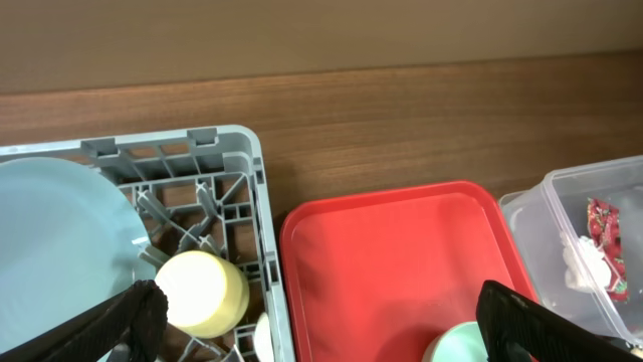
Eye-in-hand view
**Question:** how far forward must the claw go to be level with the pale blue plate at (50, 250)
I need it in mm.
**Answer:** 138

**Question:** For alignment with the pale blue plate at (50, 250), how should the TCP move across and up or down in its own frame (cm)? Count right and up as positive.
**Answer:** -21.9, -9.2

